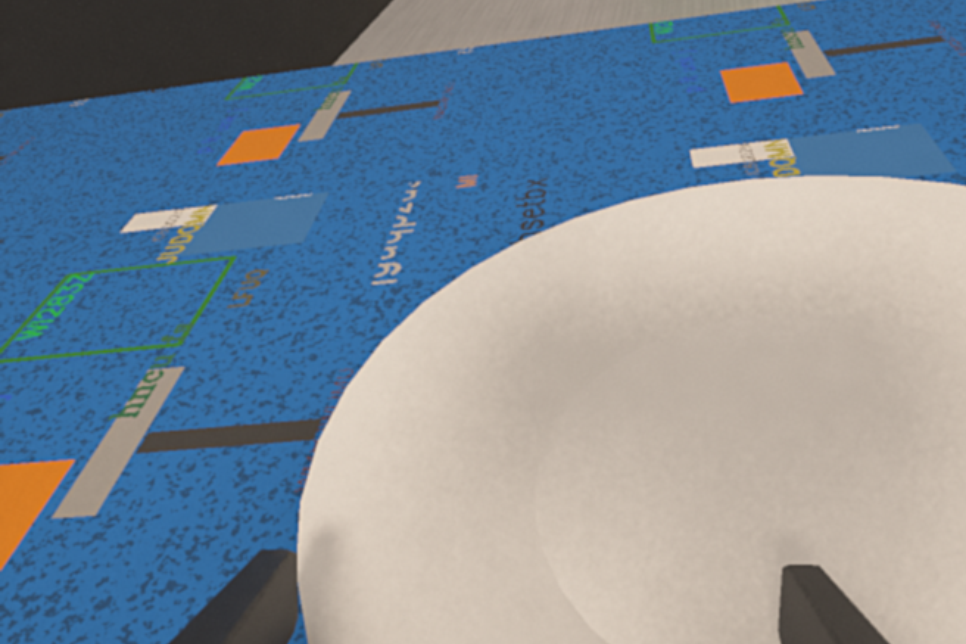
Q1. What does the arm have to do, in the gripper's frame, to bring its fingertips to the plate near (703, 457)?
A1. Right 0.025m, then up 0.006m, then forward 0.033m

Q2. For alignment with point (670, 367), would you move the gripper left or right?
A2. Right

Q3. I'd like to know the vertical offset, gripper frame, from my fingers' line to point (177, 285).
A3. Up 0.022m

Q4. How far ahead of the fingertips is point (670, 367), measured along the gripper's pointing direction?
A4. 0.053m

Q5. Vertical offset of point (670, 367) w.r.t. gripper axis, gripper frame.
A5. Up 0.015m

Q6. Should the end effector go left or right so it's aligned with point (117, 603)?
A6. Left

